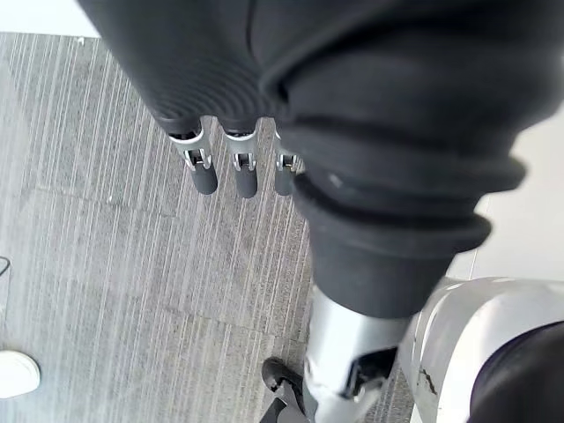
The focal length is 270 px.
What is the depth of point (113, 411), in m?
0.680
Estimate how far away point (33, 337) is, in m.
0.693
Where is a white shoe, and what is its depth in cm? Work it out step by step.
Position in the image: (20, 376)
Edges: (20, 352), (20, 394)
Apparent size = 394 − 352 = 42 px
Physical size ≈ 10.5 cm
Distance = focal length × physical size ÷ apparent size = 270 × 10.5 ÷ 42 = 67.5 cm
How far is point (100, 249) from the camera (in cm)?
65.2
